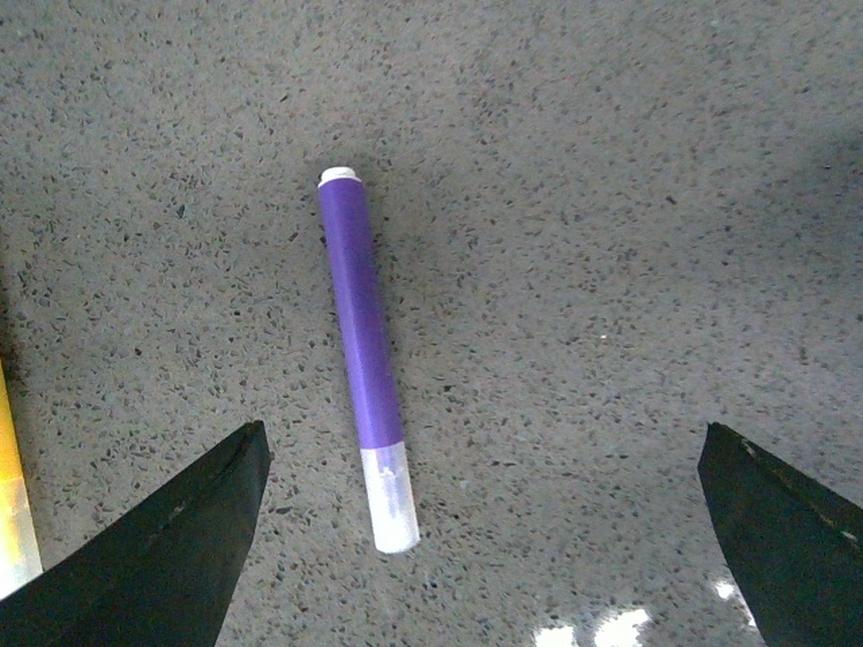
Tell me the horizontal and vertical moves to align the end effector with the purple pen located at (x=343, y=196).
Answer: Move 3.9 centimeters left and 1.7 centimeters up.
Is the yellow marker located at (x=19, y=551) right of the gripper or left of it?
Answer: I'm going with left.
Along the gripper's pointing direction, would the purple pen located at (x=343, y=196) lie beyond a 6.9 centimeters advance?
Answer: Yes.
Gripper frame: the yellow marker located at (x=19, y=551)'s up/down offset from the tool axis?
Answer: Offset is 7.9 centimeters down.
I need the approach-axis distance from the fingertips to the yellow marker located at (x=19, y=551).
Answer: Something like 3.7 centimeters.
